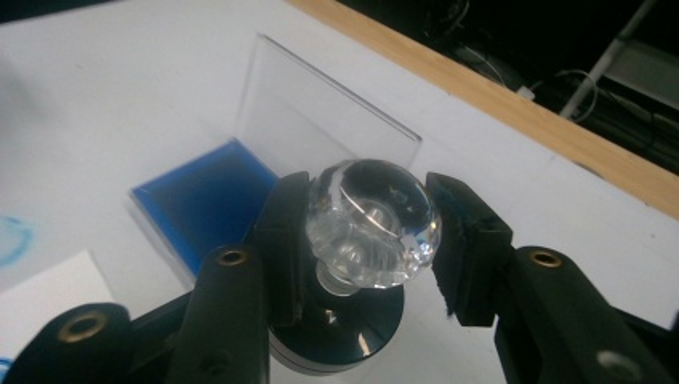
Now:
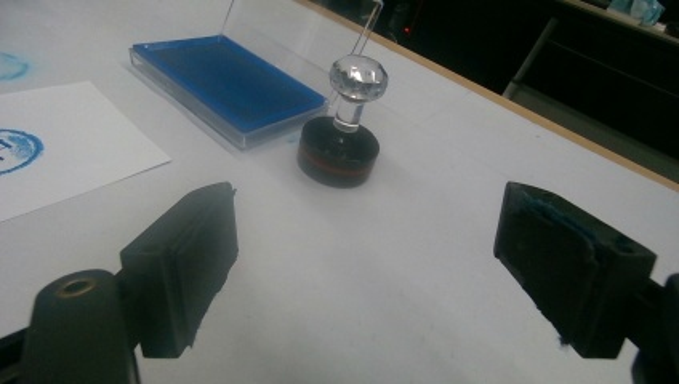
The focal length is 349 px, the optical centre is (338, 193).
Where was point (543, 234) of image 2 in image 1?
on the gripper
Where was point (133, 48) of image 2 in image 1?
[132, 194]
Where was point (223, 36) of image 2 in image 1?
[236, 140]
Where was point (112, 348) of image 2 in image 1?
on the gripper
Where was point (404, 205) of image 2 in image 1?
out of view
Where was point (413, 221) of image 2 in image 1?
out of view
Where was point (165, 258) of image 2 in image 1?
on the gripper
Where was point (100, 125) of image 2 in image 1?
hidden
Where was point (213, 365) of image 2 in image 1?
out of view
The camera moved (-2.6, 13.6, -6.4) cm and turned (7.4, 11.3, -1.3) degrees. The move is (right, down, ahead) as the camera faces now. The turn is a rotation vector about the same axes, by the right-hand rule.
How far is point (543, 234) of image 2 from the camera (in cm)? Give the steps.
Same point in image 1: it moves with the camera, so can't triangulate
Depth ≈ 8.0 cm
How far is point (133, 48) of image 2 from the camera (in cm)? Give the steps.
Same point in image 1: (132, 194)
Lens distortion: small
Corrected for the turn = (132, 194) rotated by (-7.4, -11.3, 1.3) degrees = (22, 237)
Shift in y = 237 - 48 = 189 px
Pixels from centre = 237 - 193 = 44 px
Depth = (focal length × move down - pixels from centre × move ahead) / shift = (349 × 13.6 - 44 × (-6.4)) / 189 = (4746.4 - (-281.6)) / 189 = 5028 / 189 = 26.6 cm
